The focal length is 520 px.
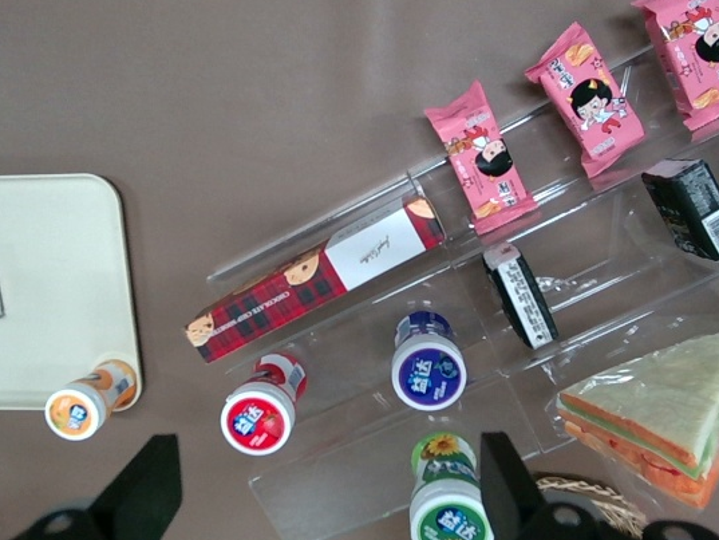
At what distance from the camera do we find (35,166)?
1.798 ft

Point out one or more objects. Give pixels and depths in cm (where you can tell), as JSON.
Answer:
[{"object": "clear acrylic rack", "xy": [375, 448]}, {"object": "wrapped sandwich", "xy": [668, 405], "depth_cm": 31.9}]

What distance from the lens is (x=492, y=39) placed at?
1.583 feet

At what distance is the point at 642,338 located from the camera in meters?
0.521

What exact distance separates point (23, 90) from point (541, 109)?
1.728 ft

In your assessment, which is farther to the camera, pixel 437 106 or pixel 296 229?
pixel 296 229

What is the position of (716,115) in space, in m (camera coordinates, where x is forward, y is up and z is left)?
(0.430, 0.132, -0.306)

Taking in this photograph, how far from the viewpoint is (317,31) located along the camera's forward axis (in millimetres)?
494

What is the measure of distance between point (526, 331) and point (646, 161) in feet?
0.747

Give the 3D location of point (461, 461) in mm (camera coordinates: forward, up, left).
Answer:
(376, -139, -74)

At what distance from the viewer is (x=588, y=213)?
0.506m

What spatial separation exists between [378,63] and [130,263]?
336 mm

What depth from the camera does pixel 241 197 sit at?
53.5 centimetres

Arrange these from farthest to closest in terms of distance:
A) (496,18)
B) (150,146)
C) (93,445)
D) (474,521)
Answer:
(93,445), (150,146), (496,18), (474,521)

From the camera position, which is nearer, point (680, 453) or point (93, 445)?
point (680, 453)

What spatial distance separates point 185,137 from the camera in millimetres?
527

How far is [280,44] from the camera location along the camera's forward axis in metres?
0.500

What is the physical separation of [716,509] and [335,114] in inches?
23.43
